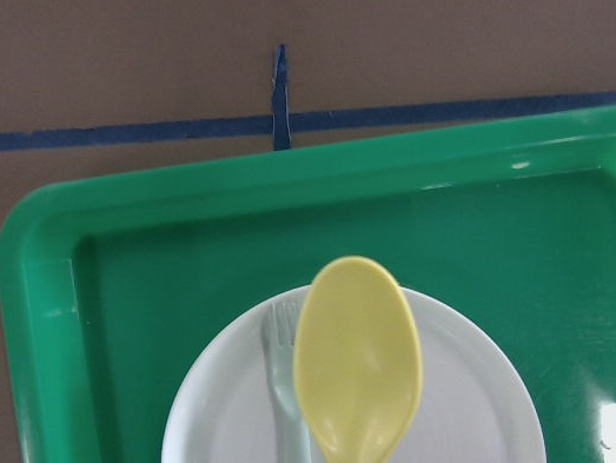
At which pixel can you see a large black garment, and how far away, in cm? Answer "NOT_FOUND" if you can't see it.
NOT_FOUND
How far into the scene is the white plate near (467, 445), counting from the camera? Answer "NOT_FOUND" if you can't see it.
25.8 centimetres
